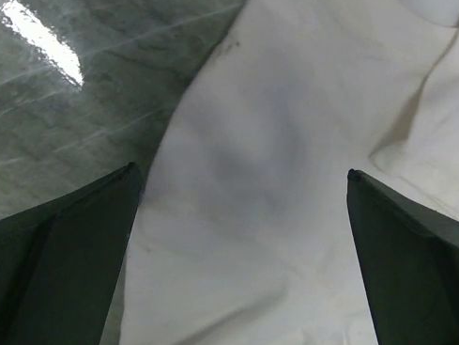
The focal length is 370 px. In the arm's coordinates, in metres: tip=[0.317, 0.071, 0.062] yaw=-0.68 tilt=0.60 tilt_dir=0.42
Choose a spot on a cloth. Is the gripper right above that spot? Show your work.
Cloth: at (242, 263)
Where the gripper would land: (218, 134)
Error right in the image ~ 0.013 m
Error up in the image ~ -0.089 m
Image right, in the arm's axes = (cos(yaw), sin(yaw)) = (cos(-0.68), sin(-0.68)) = (0.778, -0.629)
Image up, in the arm's axes = (-sin(yaw), cos(yaw)) = (0.629, 0.778)
Move = error right * image right + error up * image up = 0.013 * (0.778, -0.629) + (-0.089) * (0.629, 0.778) = (-0.046, -0.077) m
Target = tip + move = (0.317, 0.071) + (-0.046, -0.077) = (0.271, -0.006) m
Distance to move = sqrt((-0.046)**2 + (-0.077)**2) = 0.090 m
Lined up (within 0.02 m)? 0.090 >= 0.02, so no
